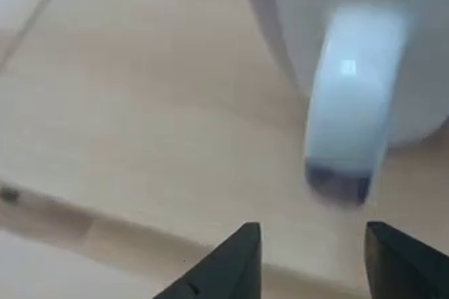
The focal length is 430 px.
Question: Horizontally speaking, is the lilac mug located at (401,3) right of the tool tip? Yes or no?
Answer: yes

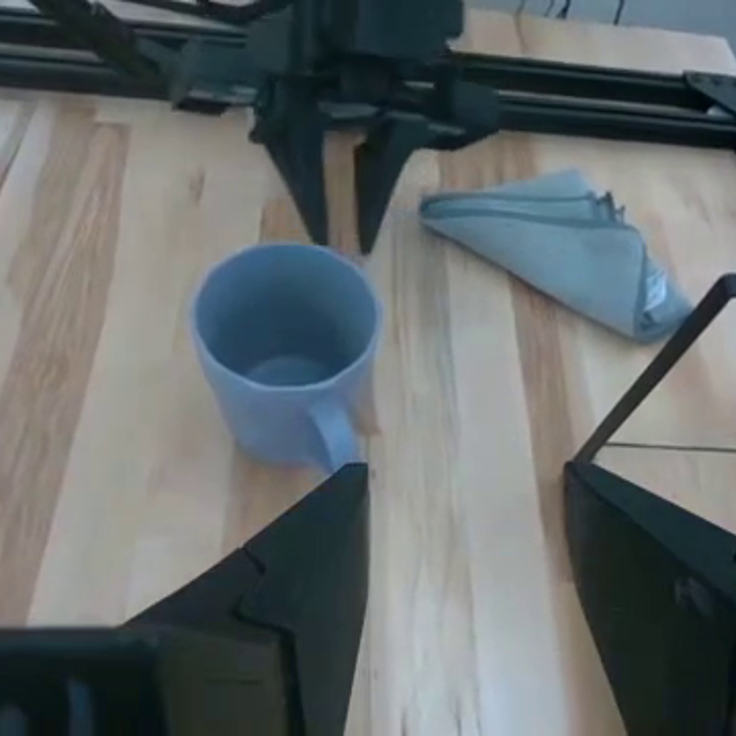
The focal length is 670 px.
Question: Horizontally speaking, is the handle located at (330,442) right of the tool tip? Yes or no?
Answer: no

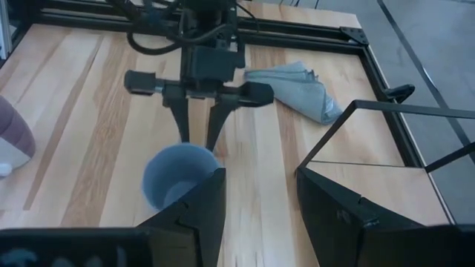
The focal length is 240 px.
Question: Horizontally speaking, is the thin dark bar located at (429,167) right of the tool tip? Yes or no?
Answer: yes

